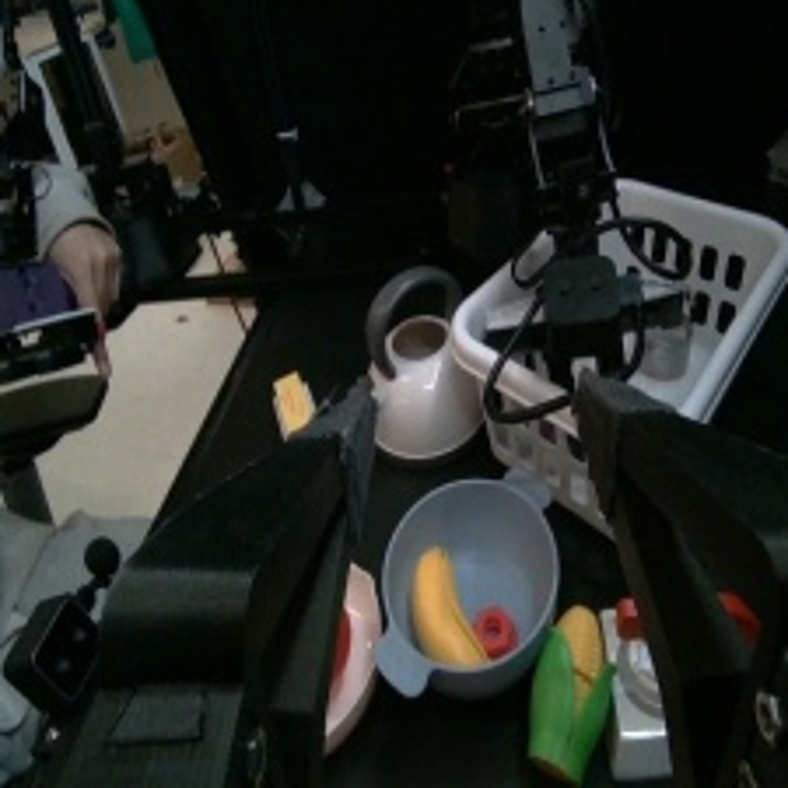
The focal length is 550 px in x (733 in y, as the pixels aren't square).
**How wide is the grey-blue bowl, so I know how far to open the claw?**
About 12.1 centimeters across.

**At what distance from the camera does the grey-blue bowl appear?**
43.1 centimeters or so.

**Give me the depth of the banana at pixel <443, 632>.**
Depth: 36.9 centimeters.

